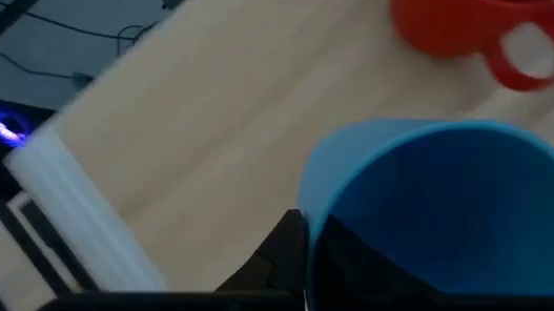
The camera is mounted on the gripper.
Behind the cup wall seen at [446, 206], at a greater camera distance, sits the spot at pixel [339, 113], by 10.5 cm.
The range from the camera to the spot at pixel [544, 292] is 9.9 cm.
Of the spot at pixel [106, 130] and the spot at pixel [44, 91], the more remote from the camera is the spot at pixel [44, 91].
